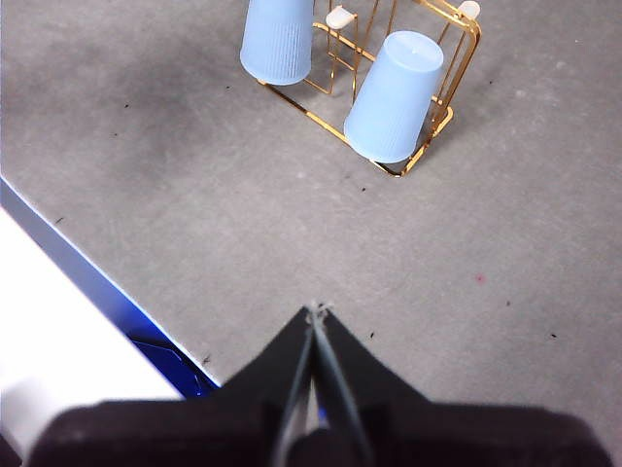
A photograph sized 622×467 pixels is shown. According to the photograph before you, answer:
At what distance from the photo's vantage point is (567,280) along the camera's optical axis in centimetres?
47.1

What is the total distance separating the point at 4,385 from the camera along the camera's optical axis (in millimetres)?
398

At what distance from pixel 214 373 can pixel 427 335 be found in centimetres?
21.0

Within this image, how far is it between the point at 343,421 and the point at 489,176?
482 mm

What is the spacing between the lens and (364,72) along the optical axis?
564mm

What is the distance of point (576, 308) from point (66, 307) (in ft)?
1.689

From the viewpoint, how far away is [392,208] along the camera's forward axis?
1.614ft

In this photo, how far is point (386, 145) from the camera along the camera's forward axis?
1.437 feet

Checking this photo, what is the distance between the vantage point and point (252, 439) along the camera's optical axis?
0.174 feet

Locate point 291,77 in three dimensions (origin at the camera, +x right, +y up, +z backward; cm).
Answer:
(-3.0, 16.9, -47.9)

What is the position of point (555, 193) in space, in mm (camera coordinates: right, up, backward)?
(275, 45, -512)

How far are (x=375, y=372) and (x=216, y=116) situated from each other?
1.587 feet

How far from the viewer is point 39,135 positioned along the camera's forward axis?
496 mm

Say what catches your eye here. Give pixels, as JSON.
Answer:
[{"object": "cup rack", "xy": [457, 68]}]

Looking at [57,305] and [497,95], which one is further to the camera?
[497,95]

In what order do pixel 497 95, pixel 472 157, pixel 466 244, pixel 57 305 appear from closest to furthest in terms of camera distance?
pixel 57 305 < pixel 466 244 < pixel 472 157 < pixel 497 95

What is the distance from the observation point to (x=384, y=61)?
38.5 cm

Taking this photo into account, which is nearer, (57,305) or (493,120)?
(57,305)
